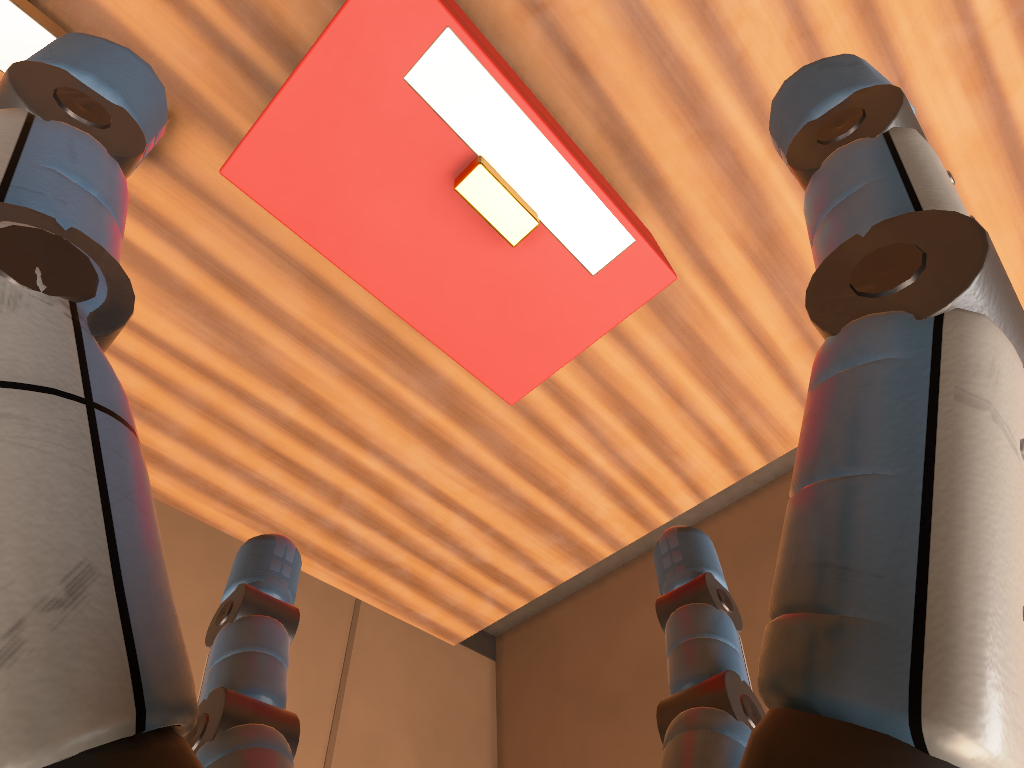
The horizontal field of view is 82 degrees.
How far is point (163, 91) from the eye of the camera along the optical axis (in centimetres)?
9.7

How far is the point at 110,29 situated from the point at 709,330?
1.650 feet

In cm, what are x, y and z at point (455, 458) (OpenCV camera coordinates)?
(-6.0, 7.9, 61.9)

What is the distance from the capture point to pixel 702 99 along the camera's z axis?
420 mm

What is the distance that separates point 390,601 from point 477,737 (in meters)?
1.508

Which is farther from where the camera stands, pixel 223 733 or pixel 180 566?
pixel 180 566

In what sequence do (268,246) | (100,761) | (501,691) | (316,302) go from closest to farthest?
(100,761)
(268,246)
(316,302)
(501,691)

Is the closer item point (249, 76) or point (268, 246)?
point (249, 76)

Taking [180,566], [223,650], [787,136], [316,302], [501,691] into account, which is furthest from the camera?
[501,691]

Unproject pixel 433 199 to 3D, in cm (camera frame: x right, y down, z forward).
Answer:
(-4.6, -10.8, 34.1)

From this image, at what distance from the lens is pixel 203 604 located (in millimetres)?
1550

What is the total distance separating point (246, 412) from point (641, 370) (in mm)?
386

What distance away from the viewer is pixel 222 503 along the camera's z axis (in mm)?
644

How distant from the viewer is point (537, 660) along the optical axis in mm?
2108

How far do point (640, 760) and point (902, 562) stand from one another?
1.928 m

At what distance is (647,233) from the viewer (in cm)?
40.5

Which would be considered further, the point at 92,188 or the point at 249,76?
the point at 249,76

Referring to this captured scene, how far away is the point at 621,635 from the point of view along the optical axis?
1918 millimetres

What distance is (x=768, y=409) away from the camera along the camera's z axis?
0.597 meters

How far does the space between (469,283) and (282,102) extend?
0.466 feet

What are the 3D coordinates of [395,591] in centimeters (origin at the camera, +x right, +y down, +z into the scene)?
(-15.0, 26.8, 75.4)

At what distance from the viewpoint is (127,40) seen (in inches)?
15.09
